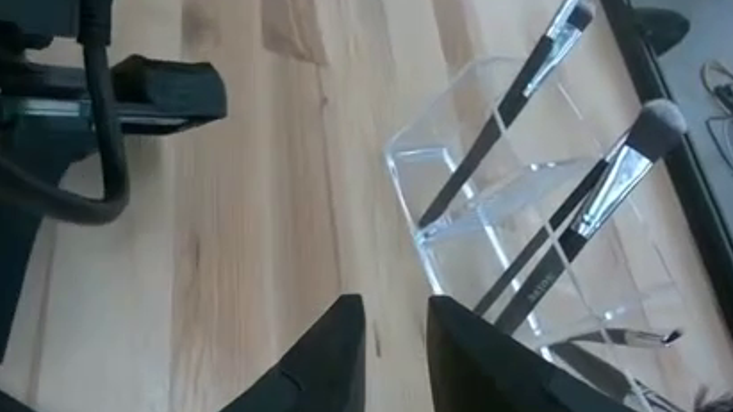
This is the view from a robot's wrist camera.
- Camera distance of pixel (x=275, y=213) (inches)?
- 10.2 in
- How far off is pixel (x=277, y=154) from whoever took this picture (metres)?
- 0.274 m
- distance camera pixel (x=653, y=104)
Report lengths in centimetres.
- 25.8 cm
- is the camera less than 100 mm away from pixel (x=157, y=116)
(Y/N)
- N
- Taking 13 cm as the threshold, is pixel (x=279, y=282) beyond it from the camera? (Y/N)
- Y
